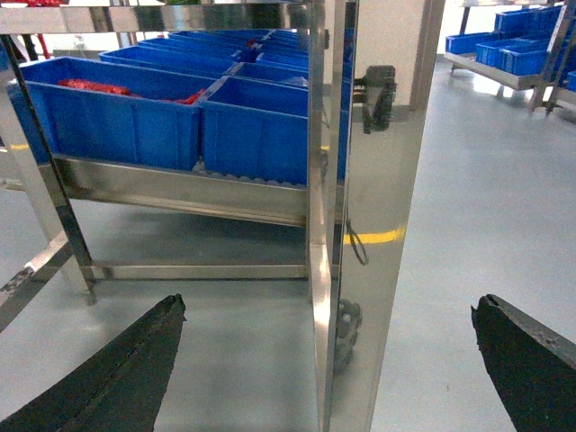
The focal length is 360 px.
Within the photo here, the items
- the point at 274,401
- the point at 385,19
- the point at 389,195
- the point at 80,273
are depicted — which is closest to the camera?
the point at 385,19

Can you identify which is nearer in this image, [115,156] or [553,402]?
[553,402]

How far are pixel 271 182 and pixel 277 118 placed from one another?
16.0cm

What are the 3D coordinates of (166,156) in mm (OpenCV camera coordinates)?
(-317, -166, 880)

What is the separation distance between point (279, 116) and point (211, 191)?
24.4 centimetres

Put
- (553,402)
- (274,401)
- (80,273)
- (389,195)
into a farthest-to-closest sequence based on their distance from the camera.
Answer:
1. (80,273)
2. (274,401)
3. (389,195)
4. (553,402)

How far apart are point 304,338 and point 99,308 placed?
20.69 inches

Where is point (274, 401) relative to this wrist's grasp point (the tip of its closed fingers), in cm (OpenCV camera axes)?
(-4.8, 32.7, 59.9)

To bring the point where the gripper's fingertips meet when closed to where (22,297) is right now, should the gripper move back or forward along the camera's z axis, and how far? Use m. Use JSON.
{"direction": "forward", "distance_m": 0.578}

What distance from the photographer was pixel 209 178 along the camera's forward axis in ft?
2.815

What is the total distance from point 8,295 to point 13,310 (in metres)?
0.028

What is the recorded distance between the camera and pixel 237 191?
0.879 metres

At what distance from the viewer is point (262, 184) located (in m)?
0.876

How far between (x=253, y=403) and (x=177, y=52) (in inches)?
52.28

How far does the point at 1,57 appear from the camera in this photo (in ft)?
2.101

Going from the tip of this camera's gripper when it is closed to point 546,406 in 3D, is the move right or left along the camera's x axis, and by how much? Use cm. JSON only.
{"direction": "right", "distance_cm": 4.3}

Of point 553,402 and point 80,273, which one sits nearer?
point 553,402

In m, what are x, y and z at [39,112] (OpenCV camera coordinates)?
(-0.587, -0.254, 0.817)

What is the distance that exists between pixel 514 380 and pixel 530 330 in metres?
0.013

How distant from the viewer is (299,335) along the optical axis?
839 millimetres

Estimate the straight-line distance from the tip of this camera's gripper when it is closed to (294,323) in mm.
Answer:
798

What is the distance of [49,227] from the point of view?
0.853 m

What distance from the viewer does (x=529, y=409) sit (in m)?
0.079

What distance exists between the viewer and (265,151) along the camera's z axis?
884 mm

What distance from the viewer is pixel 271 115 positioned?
83.1 cm

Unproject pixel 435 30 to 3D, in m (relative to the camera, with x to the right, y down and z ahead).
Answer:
(0.061, -0.085, 0.156)

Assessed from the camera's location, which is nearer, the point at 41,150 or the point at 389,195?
the point at 389,195
